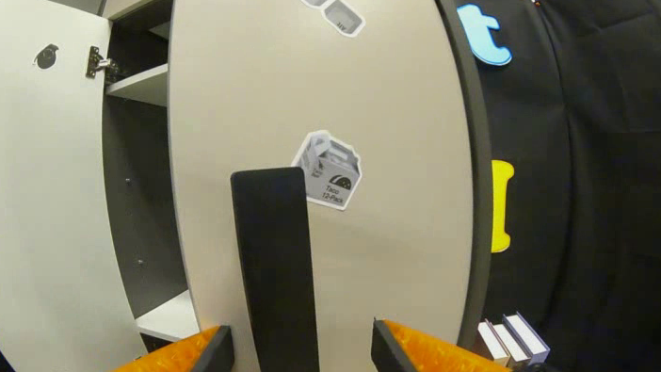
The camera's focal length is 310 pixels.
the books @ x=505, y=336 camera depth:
58.5 centimetres
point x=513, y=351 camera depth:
50.7 centimetres
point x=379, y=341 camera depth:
12.8 centimetres
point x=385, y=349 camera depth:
11.6 centimetres
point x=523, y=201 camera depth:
62.4 centimetres
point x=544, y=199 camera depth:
60.8 centimetres
